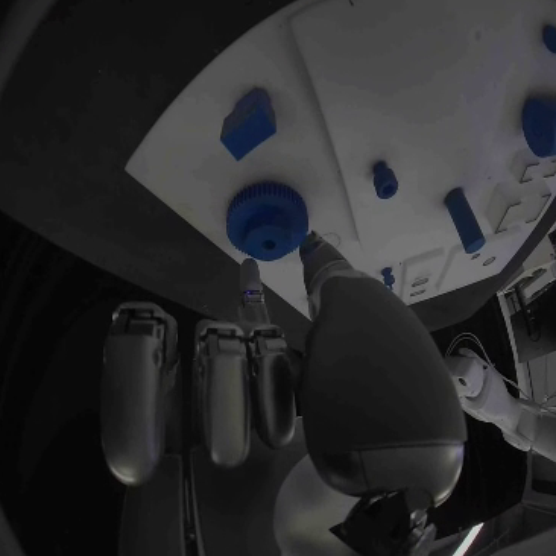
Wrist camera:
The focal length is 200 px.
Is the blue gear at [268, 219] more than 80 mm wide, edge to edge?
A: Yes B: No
B
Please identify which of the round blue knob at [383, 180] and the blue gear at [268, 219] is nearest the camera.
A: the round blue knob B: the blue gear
A
